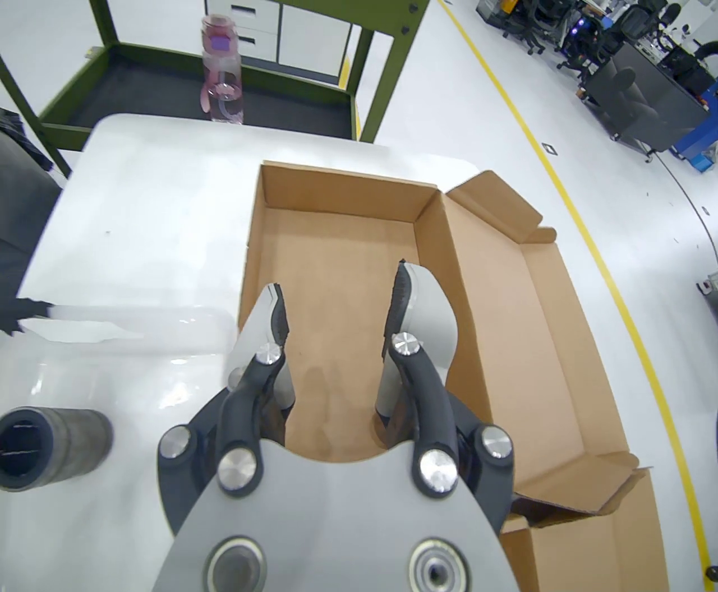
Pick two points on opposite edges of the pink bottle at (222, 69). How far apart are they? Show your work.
Real span: about 7.6 cm
Edge pixels: (204, 69), (240, 69)
Span in the image = 240 - 204 = 36 px
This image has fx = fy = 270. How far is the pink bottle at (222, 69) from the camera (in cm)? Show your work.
Depth = focal length * real span / span in the image = 270 * 7.6 / 36 = 57.0 cm
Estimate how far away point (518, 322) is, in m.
0.316
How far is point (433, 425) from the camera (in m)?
0.066
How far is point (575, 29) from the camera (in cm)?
277.2
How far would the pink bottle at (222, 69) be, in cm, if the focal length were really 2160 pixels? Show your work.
Depth = focal length * real span / span in the image = 2160 * 7.6 / 36 = 456.0 cm
